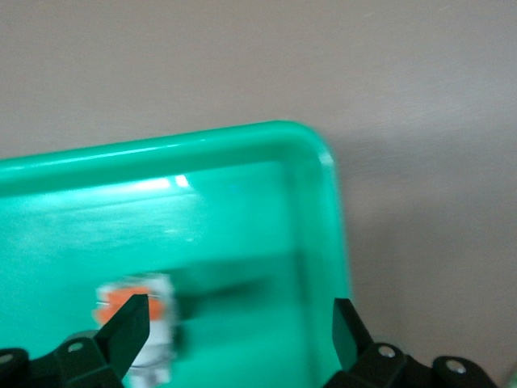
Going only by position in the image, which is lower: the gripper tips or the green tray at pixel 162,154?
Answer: The gripper tips.
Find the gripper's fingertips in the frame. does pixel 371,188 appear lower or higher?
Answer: Higher.
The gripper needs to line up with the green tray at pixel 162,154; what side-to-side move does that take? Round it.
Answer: 4 centimeters to the left.
